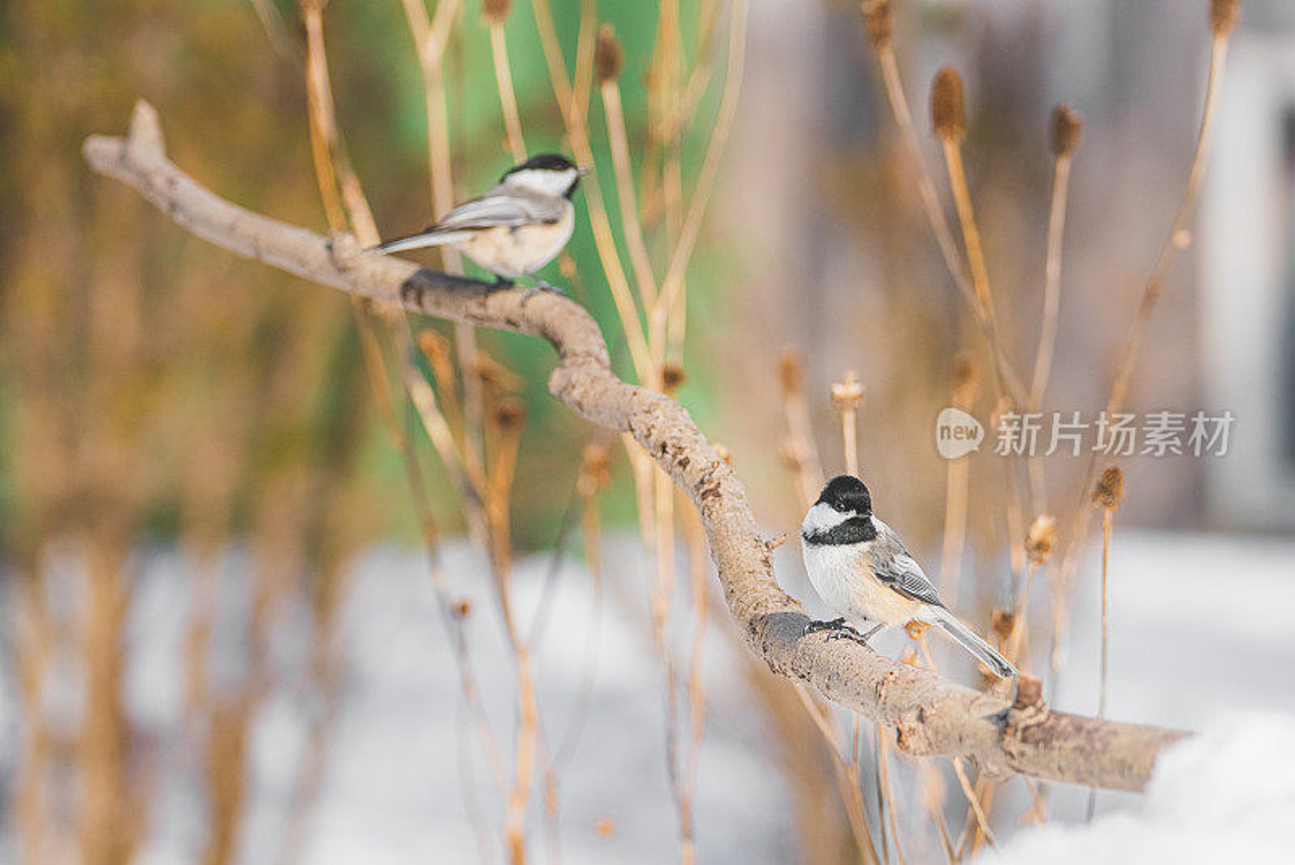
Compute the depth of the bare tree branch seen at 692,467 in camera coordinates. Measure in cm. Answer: About 91.6 cm.
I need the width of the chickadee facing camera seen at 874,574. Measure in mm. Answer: About 56 mm.
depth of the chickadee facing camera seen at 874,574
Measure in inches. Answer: About 32.9 in.
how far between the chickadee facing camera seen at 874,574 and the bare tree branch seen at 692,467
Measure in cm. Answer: About 12.0 cm.
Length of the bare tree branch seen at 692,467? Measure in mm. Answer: About 564 mm.
